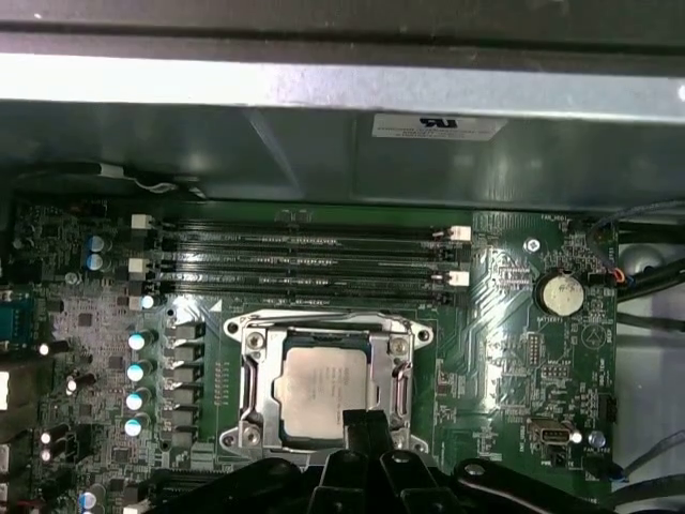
**If this camera image were flipped horizontally twice, which side of the cpu would the round coin battery located at (x=559, y=293) be on: left or right?**
Right

**Suppose the camera faces due south. Is the round coin battery located at (x=559, y=293) on the east or west side of the cpu?**
West

**Ranking the objects by how close they appear to the image's bottom edge, closest first, does the round coin battery located at (x=559, y=293) rank above the cpu?**
No

